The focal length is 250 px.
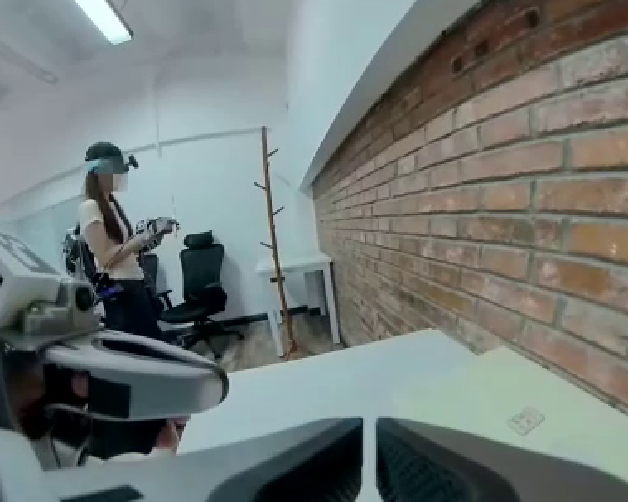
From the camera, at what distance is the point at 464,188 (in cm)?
46.2

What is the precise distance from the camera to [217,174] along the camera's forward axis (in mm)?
2757

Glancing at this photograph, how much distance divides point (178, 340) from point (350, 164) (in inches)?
100.70

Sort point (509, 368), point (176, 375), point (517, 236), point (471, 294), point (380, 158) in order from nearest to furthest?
point (176, 375) < point (509, 368) < point (517, 236) < point (471, 294) < point (380, 158)

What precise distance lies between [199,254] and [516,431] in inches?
110.57

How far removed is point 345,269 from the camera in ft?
5.311

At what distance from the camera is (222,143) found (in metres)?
2.737

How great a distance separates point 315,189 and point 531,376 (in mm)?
2417

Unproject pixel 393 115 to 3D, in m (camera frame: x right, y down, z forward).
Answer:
(0.238, -0.447, 0.747)

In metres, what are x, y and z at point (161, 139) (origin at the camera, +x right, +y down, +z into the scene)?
(-1.723, -1.267, 2.636)

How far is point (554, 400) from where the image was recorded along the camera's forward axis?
0.647 feet

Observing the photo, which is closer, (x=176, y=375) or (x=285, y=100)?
(x=176, y=375)

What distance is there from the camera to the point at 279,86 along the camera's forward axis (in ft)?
9.041

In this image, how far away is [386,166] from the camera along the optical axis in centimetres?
83.9

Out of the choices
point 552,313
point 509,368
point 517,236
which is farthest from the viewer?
point 517,236

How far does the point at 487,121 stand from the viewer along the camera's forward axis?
37.4 cm

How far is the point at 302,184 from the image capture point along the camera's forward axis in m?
2.417

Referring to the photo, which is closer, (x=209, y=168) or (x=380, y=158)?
(x=380, y=158)

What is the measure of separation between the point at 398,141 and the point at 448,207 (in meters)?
0.324

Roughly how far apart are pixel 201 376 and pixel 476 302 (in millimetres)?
514

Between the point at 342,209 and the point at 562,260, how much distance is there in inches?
52.83

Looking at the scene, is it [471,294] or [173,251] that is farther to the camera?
[173,251]

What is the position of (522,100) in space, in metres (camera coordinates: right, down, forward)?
(0.313, -0.260, 0.291)
